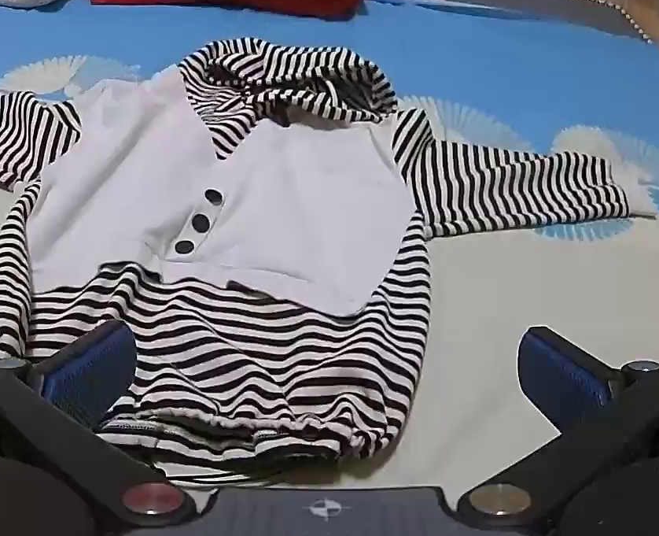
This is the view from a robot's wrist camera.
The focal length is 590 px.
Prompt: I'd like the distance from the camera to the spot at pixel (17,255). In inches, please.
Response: 20.3 in

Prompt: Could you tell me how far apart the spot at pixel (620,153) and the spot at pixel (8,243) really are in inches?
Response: 35.1 in

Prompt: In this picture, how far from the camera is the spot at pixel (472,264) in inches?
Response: 25.5 in

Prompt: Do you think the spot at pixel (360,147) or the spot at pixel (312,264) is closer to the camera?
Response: the spot at pixel (312,264)

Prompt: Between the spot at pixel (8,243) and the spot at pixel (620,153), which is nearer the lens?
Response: the spot at pixel (8,243)

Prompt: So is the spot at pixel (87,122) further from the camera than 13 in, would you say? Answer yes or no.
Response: yes

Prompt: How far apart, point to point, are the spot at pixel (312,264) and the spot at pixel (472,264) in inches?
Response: 7.1 in

